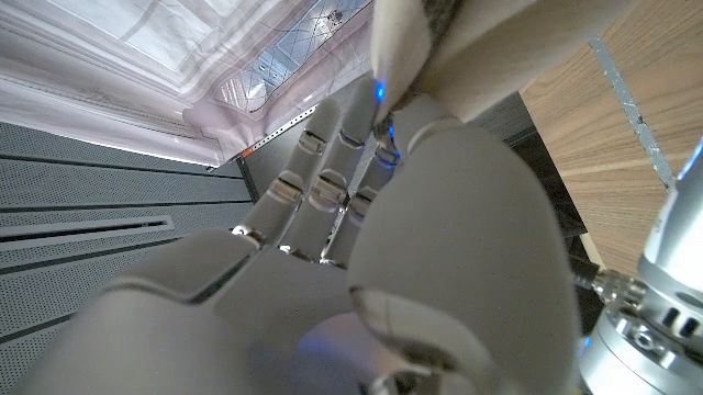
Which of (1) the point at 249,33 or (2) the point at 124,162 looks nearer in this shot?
(1) the point at 249,33

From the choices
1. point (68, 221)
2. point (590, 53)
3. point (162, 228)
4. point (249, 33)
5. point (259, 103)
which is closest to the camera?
point (590, 53)

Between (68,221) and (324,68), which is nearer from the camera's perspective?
(324,68)

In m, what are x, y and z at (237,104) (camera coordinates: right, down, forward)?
(-0.274, -0.218, 0.568)

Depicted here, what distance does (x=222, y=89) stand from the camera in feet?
1.70

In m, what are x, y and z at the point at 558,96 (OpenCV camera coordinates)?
(0.333, -0.168, 0.402)

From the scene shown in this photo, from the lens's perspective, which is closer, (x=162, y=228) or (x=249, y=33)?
(x=249, y=33)

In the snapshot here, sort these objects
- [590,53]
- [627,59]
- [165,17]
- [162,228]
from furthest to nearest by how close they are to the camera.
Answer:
1. [162,228]
2. [165,17]
3. [590,53]
4. [627,59]

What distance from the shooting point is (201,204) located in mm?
1375

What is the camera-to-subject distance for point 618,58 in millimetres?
277

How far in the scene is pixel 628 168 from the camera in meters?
0.33

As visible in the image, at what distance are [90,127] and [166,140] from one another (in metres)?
0.12

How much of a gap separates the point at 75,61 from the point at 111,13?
11.3cm

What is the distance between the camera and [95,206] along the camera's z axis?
0.97m

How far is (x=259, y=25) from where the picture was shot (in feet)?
1.51

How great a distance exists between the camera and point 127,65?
420 mm

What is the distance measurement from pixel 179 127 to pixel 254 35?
26.4 centimetres

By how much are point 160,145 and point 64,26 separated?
0.830 feet

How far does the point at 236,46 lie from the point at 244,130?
8.39 inches

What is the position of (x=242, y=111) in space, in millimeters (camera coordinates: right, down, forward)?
(-274, -211, 589)

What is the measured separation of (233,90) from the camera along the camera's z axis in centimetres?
53.3

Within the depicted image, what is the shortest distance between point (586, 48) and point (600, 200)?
23.2cm

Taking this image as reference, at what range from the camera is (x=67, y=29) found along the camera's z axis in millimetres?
349
